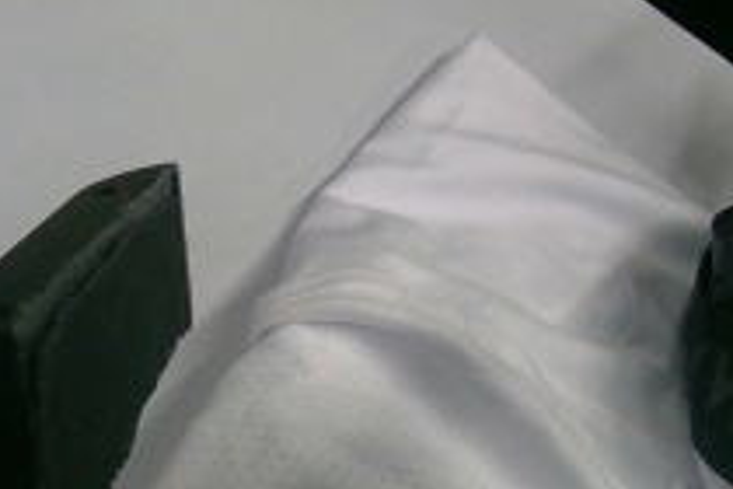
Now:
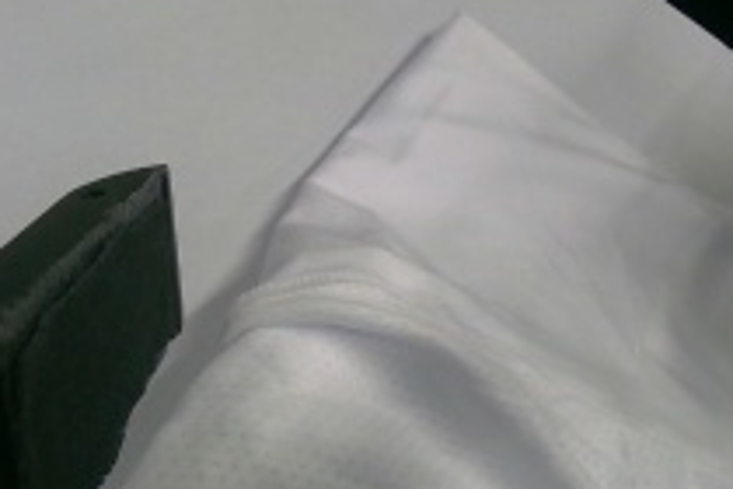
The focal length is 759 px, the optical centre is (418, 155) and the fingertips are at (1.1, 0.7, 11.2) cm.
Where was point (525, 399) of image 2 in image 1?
[525, 389]
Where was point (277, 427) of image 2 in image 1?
[300, 417]
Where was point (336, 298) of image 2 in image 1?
[350, 297]
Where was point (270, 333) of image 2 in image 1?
[290, 330]
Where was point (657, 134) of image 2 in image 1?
[650, 141]
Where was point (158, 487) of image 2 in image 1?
[193, 472]
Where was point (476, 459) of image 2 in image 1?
[483, 444]
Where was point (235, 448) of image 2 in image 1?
[262, 437]
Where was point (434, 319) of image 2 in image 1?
[441, 316]
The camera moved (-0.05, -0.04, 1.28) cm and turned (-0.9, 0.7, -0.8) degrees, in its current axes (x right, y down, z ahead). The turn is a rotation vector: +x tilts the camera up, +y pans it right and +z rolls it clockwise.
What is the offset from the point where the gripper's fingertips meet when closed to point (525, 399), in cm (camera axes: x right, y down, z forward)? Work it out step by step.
Same point in image 1: (525, 389)
Lens distortion: small
Without the rotation = (525, 389) rotated by (0.9, -0.7, 0.8) degrees = (512, 377)
Disparity in y = 377 - 399 = -22 px
Pixels from centre = 377 - 155 = 222 px
Depth = (focal length * move down - pixels from centre * move ahead) / disparity = (759 * (-0.04) - 222 * 1.28) / (-22) = (-30.36 - 284.16) / (-22) = -314.52 / (-22) = 14.3 cm
Right of the camera = (x - centre x) * depth / focal length = (525 - 418) * 14.3 / 759 = 2.0 cm
Down from the camera = (y - centre y) * depth / focal length = (399 - 155) * 14.3 / 759 = 4.6 cm
Offset = (right, down, depth) - fingertips = (2.0, 4.6, 14.3) - (1.1, 0.7, 11.2) = (0.9, 3.9, 3.1) cm
Is that point where the fingertips would close? no
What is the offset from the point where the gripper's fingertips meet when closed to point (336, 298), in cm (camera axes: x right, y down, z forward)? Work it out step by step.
Same point in image 1: (350, 297)
Lens distortion: small
Without the rotation = (350, 297) rotated by (0.9, -0.7, 0.8) degrees = (339, 284)
Disparity in y = 284 - 298 = -14 px
Pixels from centre = 284 - 155 = 129 px
Depth = (focal length * move down - pixels from centre * move ahead) / disparity = (759 * (-0.04) - 129 * 1.28) / (-14) = (-30.36 - 165.12) / (-14) = -195.48 / (-14) = 14.0 cm
Right of the camera = (x - centre x) * depth / focal length = (336 - 418) * 14.0 / 759 = -1.5 cm
Down from the camera = (y - centre y) * depth / focal length = (298 - 155) * 14.0 / 759 = 2.6 cm
Offset = (right, down, depth) - fingertips = (-1.5, 2.6, 14.0) - (1.1, 0.7, 11.2) = (-2.6, 1.9, 2.8) cm
Is that point where the fingertips would close? no
